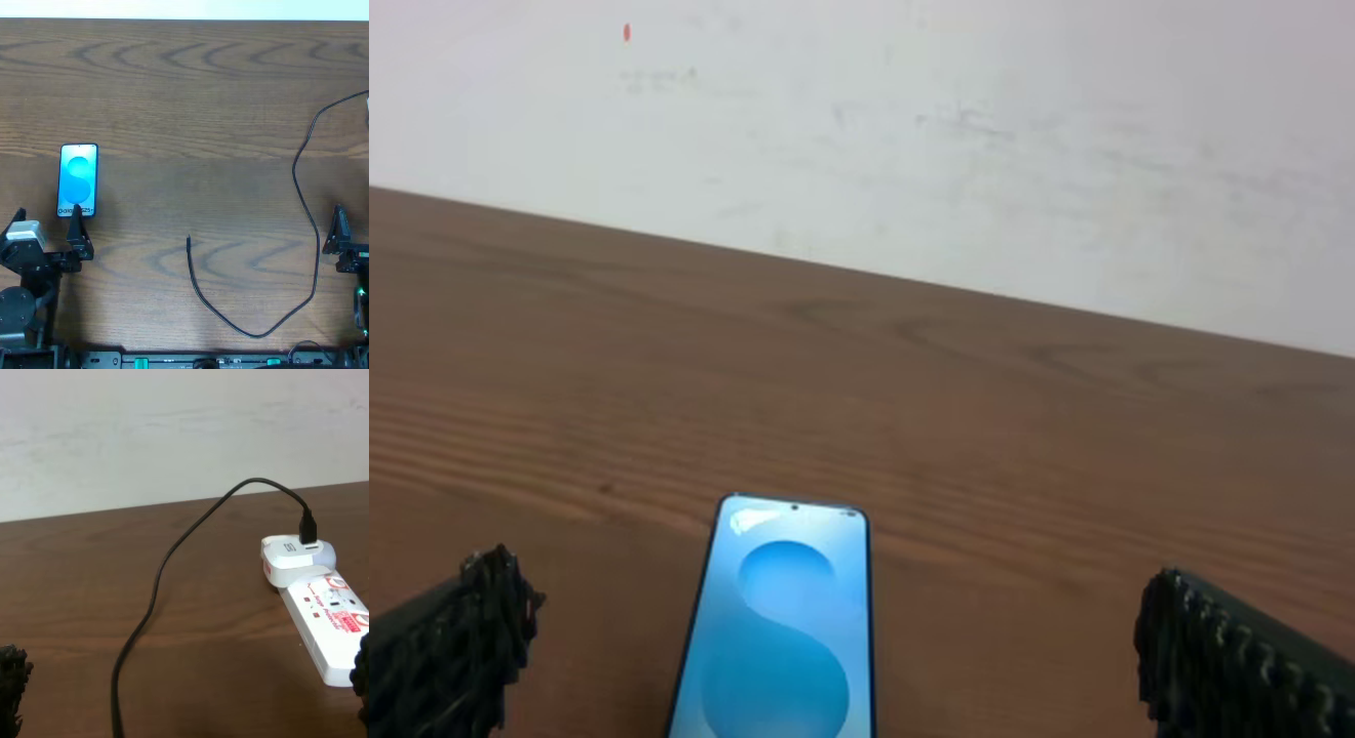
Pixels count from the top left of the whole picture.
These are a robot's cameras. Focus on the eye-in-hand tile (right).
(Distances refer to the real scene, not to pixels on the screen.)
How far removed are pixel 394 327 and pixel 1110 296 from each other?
57.2 cm

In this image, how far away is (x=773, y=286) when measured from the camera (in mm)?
553

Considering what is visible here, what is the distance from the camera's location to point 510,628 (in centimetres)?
9.5

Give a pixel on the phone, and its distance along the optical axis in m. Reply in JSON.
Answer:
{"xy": [780, 630], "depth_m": 0.268}

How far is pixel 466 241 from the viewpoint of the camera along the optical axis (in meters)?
0.520

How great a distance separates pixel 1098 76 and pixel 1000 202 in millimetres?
121

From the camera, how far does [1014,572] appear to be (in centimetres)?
33.2

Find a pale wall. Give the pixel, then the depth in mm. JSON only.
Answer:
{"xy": [996, 142], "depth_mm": 557}

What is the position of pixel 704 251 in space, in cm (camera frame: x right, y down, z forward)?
(-13.9, -10.4, 58.3)

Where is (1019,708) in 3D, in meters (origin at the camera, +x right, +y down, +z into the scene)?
(0.063, 0.137, 0.270)

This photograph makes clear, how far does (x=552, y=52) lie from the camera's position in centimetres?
51.8

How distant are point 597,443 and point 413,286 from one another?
0.220 metres

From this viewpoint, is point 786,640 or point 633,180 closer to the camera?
point 786,640

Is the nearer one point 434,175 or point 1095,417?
point 1095,417

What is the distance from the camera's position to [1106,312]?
2.092 feet

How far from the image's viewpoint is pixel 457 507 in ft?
0.975

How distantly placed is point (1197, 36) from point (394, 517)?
2.000ft

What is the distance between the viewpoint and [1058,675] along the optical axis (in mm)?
286

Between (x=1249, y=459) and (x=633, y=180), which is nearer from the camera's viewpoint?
(x=1249, y=459)
